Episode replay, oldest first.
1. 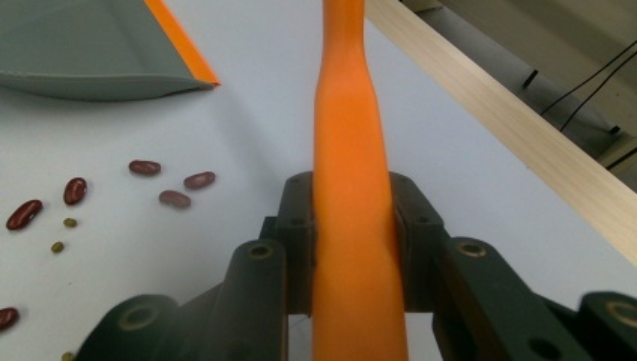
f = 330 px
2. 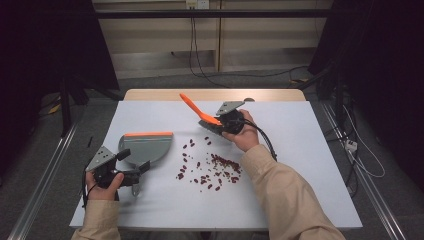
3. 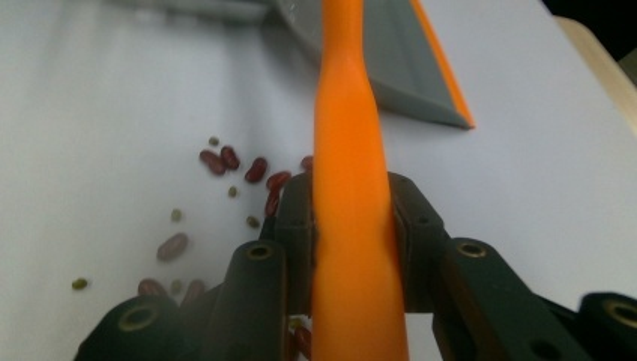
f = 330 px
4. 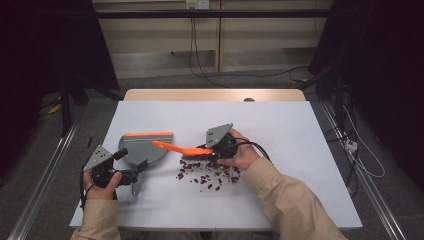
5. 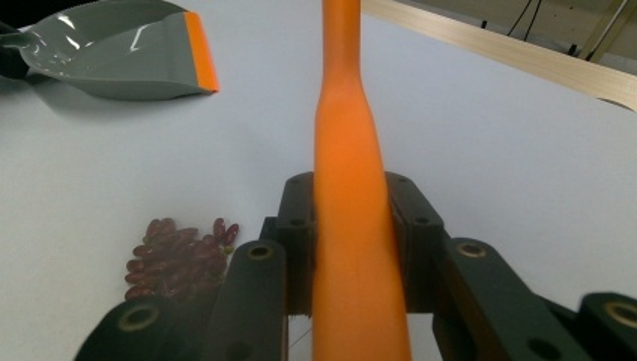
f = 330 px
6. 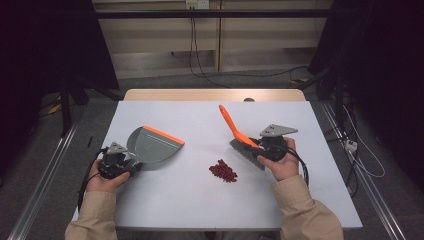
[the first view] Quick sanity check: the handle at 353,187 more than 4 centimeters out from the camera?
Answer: Yep.
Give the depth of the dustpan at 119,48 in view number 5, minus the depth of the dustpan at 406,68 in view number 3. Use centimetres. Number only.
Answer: 8.6
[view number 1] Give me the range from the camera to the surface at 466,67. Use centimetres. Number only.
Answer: 33.2
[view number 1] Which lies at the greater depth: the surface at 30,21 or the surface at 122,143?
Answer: surface at 30,21
